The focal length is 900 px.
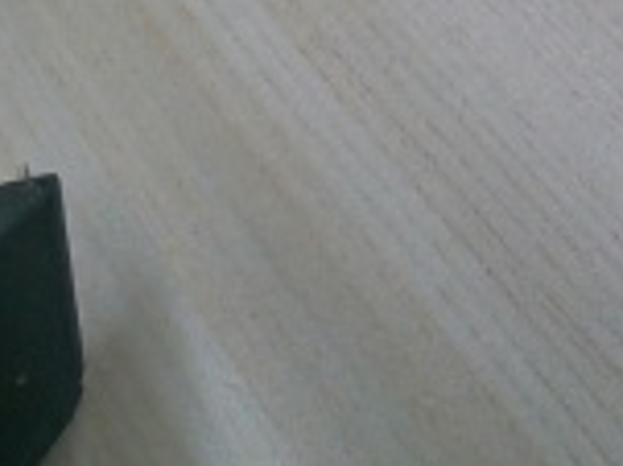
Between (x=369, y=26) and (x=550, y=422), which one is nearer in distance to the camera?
(x=550, y=422)

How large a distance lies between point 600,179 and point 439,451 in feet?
0.120

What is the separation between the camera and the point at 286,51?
11.5 cm

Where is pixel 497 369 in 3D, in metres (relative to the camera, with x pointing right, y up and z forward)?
(0.020, -0.015, 0.097)

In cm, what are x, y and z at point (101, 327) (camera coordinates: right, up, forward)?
(-2.3, -1.0, 10.5)

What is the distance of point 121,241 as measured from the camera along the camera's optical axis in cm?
10.8

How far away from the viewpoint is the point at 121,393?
0.334ft

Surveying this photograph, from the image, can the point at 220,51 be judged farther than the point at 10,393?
Yes

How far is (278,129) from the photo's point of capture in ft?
0.364

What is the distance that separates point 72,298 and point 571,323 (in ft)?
0.170

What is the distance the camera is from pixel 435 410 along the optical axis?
0.097 metres

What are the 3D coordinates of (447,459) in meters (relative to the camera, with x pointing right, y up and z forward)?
(0.014, -0.023, 0.095)

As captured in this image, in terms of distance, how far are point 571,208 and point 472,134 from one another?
15 millimetres

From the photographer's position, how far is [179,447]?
9.9 cm

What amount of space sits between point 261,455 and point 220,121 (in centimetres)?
4.0

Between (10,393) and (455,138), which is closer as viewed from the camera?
(10,393)

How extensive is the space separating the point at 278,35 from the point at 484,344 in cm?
4.8

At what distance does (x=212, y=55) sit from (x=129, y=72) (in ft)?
0.035

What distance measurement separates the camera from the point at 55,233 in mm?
85

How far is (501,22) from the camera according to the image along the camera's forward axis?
0.370 feet

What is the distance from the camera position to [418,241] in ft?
0.340
